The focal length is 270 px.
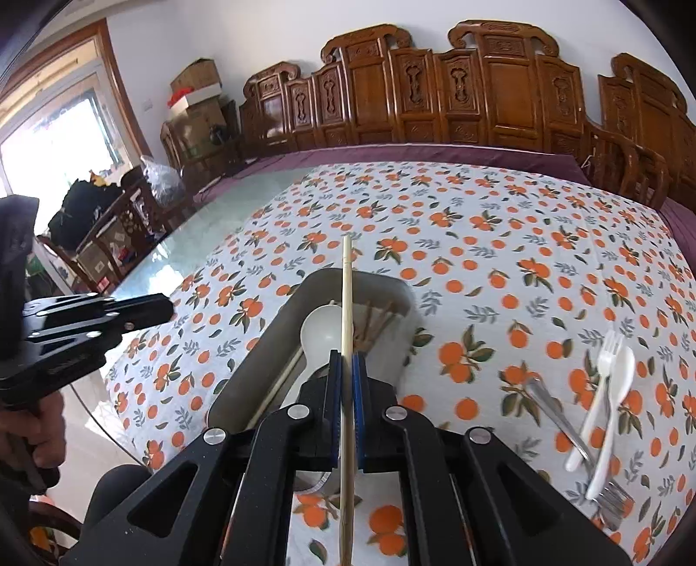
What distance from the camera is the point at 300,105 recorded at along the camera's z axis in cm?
131.9

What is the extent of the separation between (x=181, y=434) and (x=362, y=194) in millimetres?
528

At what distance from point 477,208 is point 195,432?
1.731ft

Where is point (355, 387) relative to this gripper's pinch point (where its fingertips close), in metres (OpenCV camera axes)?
(0.002, -0.002, -0.034)

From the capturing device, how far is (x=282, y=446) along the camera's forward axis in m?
0.064

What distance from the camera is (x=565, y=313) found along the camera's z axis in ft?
0.753

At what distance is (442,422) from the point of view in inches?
7.84

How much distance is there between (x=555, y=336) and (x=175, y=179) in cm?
207.9

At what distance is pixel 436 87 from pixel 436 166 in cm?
75.9

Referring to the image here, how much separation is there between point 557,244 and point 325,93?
1457mm

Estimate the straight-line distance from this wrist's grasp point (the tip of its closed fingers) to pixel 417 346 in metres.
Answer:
0.149

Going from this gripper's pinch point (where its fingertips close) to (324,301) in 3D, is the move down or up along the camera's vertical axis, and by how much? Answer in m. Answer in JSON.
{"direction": "up", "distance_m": 0.027}

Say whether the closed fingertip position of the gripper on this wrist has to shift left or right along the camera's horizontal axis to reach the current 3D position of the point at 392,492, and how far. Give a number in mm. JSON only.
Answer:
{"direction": "right", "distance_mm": 35}

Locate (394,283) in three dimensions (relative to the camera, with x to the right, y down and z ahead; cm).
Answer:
(4.7, -1.0, 25.9)

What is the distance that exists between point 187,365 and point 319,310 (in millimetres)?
209

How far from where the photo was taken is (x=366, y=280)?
0.281 meters

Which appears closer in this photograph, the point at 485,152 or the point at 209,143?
the point at 485,152

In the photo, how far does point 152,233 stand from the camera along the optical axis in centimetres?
113.3

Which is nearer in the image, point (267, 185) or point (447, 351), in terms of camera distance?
point (447, 351)

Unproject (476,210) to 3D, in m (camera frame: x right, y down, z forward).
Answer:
(0.221, -0.142, 0.404)

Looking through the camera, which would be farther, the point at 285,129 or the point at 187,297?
the point at 285,129

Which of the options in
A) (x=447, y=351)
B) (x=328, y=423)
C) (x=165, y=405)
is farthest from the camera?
(x=165, y=405)

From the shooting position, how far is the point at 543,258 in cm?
29.3

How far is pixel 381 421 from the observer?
3.05 inches

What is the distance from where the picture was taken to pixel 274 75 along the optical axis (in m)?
1.251

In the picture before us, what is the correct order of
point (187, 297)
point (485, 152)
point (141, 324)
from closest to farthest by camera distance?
point (141, 324) → point (187, 297) → point (485, 152)

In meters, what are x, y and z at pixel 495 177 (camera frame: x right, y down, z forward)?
(0.323, -0.252, 0.479)
